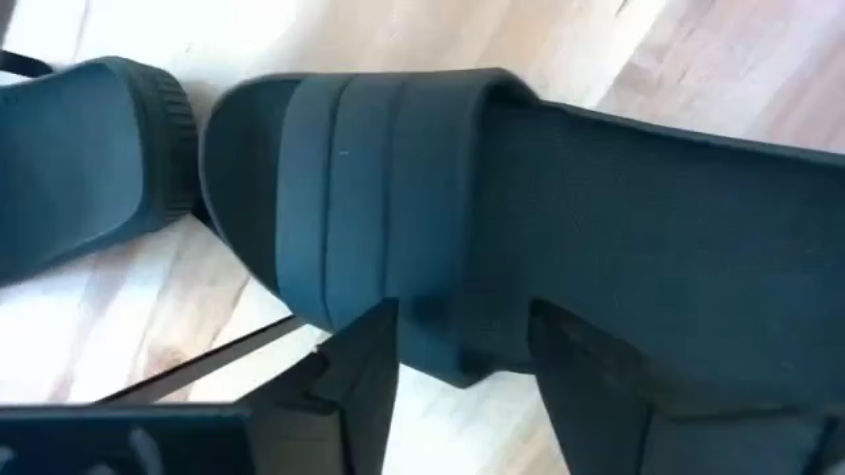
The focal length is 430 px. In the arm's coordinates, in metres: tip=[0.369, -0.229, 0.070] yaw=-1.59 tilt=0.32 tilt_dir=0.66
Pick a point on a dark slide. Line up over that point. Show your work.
Dark slide: pixel (384, 213)
Spot straight below the gripper: (466, 314)
Error right in the picture ≈ -0.022 m
Error up in the picture ≈ 0.026 m
Picture right, in the arm's axes = (cos(yaw), sin(yaw)) = (cos(-1.59), sin(-1.59)) = (-0.019, -1.000)
Picture up, in the arm's axes = (-sin(yaw), cos(yaw)) = (1.000, -0.019)
Move = error right × picture right + error up × picture up = -0.022 × (-0.019, -1.000) + 0.026 × (1.000, -0.019) = (0.026, 0.022) m
Target = tip + move = (0.369, -0.229) + (0.026, 0.022) = (0.395, -0.207) m
Distance to move = √(0.026² + 0.022²) = 0.034 m
Lined up before the move (within 0.02 m)? 0.034 ≥ 0.02, so no
